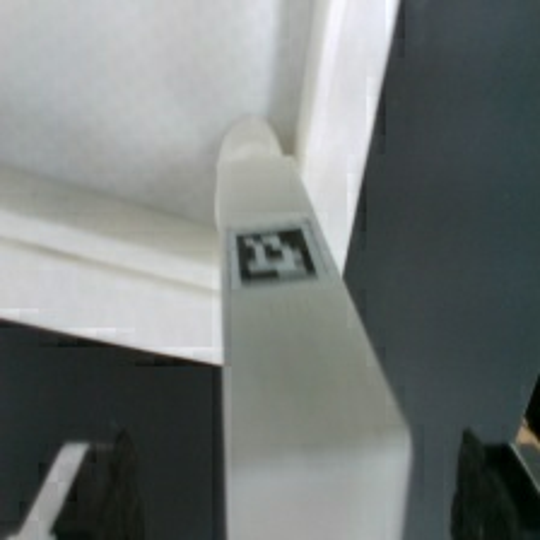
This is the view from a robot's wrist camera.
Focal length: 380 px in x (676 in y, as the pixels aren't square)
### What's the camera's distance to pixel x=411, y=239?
Its depth is about 8.3 in.

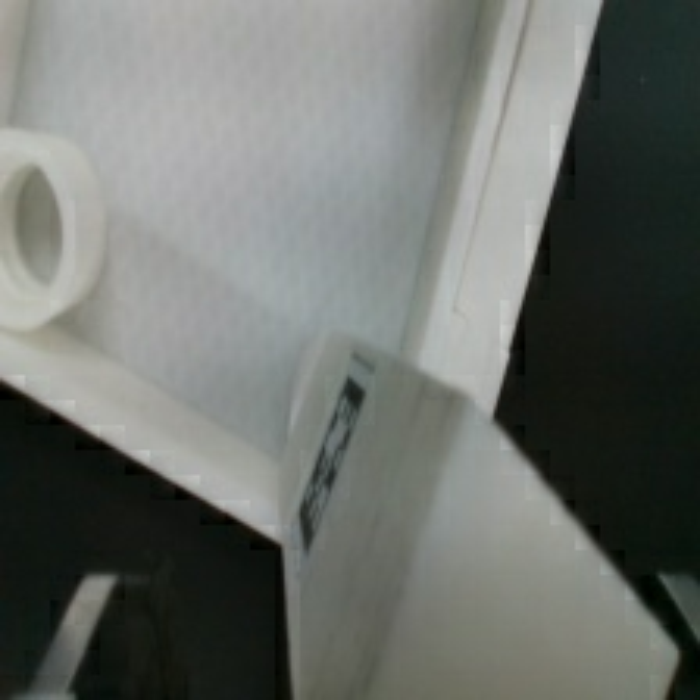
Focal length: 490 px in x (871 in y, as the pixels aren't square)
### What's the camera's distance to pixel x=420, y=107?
Its depth is about 7.0 in.

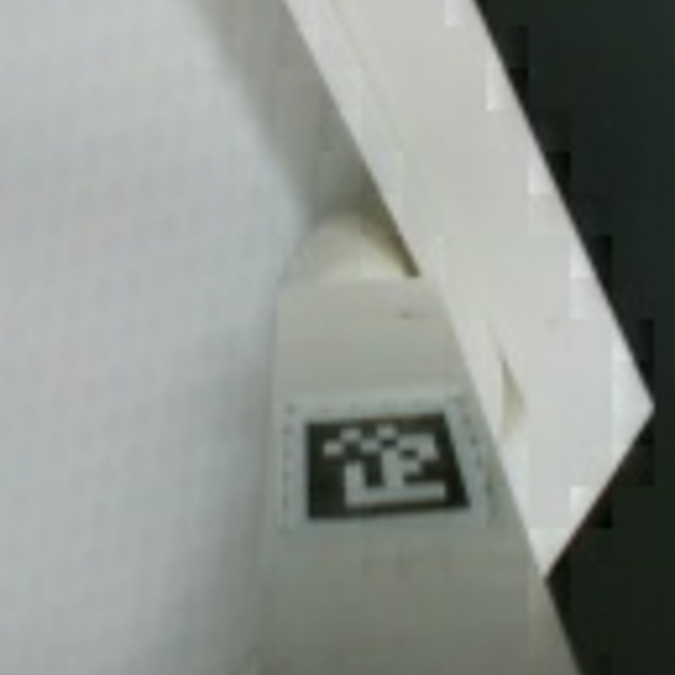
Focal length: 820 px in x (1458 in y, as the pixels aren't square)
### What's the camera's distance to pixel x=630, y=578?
Its depth is about 8.3 in.

